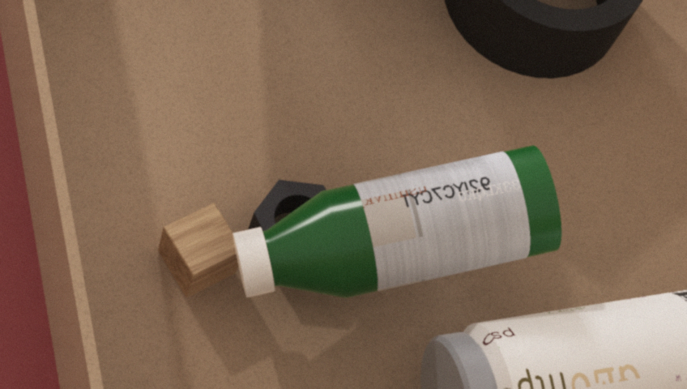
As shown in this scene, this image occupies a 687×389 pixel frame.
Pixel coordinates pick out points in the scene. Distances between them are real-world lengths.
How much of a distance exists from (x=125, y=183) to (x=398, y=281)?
14.8cm

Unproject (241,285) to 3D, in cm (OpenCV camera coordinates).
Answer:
(-4.9, 4.4, 72.6)

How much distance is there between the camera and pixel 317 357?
2.354 ft

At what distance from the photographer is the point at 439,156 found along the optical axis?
78.1cm

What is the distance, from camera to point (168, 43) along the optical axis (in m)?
0.777

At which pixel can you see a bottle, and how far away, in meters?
(408, 228), 0.673 meters

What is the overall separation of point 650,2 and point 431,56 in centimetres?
14.0

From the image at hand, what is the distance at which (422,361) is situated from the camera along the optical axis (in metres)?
0.702

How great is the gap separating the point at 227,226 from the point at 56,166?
0.402ft

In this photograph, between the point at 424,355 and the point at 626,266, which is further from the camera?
the point at 626,266

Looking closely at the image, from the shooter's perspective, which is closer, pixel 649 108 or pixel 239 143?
pixel 239 143

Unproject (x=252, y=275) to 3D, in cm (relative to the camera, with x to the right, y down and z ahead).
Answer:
(-4.1, 3.6, 67.6)

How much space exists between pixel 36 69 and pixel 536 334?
9.67 inches

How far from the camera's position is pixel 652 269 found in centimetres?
77.7

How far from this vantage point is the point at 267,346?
71.5 centimetres

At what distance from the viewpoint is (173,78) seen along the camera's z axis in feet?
2.523

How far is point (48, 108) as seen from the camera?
61.5cm

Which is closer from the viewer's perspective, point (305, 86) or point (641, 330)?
point (641, 330)
